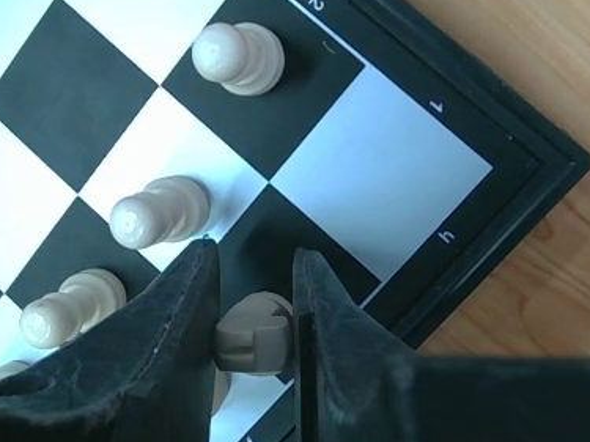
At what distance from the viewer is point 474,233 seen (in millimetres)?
151

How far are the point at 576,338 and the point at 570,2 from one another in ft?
0.269

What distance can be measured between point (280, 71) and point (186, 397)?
0.087m

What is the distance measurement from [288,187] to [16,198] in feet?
0.239

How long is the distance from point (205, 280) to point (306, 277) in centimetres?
1.8

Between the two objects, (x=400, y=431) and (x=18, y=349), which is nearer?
(x=400, y=431)

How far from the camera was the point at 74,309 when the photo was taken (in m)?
0.154

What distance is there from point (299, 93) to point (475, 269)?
0.056m

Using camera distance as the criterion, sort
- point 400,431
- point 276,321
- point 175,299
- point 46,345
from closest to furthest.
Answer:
point 400,431 → point 175,299 → point 276,321 → point 46,345

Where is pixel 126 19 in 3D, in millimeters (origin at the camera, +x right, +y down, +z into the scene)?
(-41, -49, 160)

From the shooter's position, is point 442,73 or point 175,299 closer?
point 175,299

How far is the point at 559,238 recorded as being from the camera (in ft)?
0.549

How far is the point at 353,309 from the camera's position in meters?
0.103

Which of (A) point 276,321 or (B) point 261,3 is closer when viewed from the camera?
(A) point 276,321

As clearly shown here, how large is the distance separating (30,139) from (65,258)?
1.26 inches

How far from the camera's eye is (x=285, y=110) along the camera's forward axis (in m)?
0.155

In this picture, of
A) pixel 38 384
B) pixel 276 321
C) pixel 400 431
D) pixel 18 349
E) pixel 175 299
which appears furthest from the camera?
pixel 18 349

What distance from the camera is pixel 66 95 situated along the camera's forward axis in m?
0.167

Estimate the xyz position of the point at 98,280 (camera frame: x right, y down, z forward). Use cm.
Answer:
(-4.8, 1.5, 16.6)

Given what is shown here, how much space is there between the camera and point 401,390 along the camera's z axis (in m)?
0.034

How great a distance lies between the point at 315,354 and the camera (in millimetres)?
86

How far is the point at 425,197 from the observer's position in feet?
0.500

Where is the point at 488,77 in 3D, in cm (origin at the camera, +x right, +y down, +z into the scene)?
(4.1, -3.1, 14.4)
